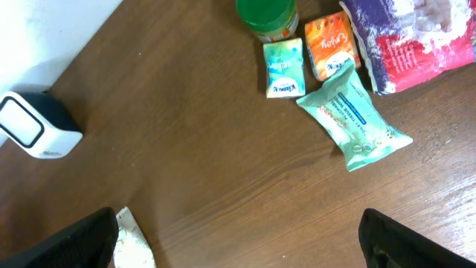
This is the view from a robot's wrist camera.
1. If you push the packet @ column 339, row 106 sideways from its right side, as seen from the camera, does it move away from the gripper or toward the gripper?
toward the gripper
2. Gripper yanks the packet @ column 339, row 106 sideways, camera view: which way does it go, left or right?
left
